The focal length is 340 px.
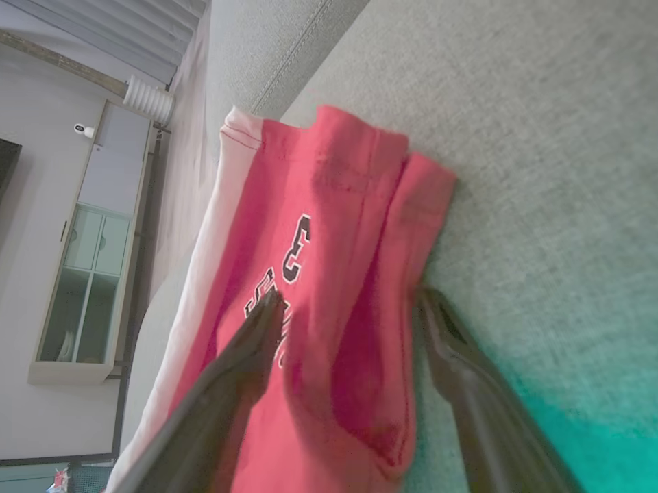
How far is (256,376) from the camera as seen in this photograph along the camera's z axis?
80 mm

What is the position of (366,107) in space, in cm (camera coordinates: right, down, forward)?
(1.7, -6.2, 15.4)

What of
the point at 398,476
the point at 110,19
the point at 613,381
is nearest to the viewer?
the point at 613,381

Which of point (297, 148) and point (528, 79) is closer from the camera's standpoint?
point (528, 79)

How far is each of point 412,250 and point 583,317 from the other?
0.04m

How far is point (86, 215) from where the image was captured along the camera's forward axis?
2.14m

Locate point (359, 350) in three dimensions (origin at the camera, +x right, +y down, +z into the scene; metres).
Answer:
(0.009, 0.032, 0.101)

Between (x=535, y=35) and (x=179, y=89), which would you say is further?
(x=179, y=89)

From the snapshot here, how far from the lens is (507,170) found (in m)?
0.09

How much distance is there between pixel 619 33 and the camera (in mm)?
75

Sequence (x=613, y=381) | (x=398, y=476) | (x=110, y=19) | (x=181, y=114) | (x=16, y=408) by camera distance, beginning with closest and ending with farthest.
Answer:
(x=613, y=381)
(x=398, y=476)
(x=16, y=408)
(x=181, y=114)
(x=110, y=19)

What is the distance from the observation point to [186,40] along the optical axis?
3369 millimetres

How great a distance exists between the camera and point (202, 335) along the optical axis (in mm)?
178

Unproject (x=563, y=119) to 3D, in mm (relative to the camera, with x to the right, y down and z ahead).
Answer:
(57, -31, 81)

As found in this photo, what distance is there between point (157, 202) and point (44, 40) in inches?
68.78

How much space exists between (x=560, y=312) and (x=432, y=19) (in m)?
0.12

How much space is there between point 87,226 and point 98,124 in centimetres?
86.5

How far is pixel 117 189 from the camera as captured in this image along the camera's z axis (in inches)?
92.85

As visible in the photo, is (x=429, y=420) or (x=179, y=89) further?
(x=179, y=89)

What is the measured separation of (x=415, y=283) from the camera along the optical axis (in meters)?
0.10

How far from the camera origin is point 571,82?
81mm

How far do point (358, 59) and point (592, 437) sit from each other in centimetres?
18.2

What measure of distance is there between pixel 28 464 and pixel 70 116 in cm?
241.3
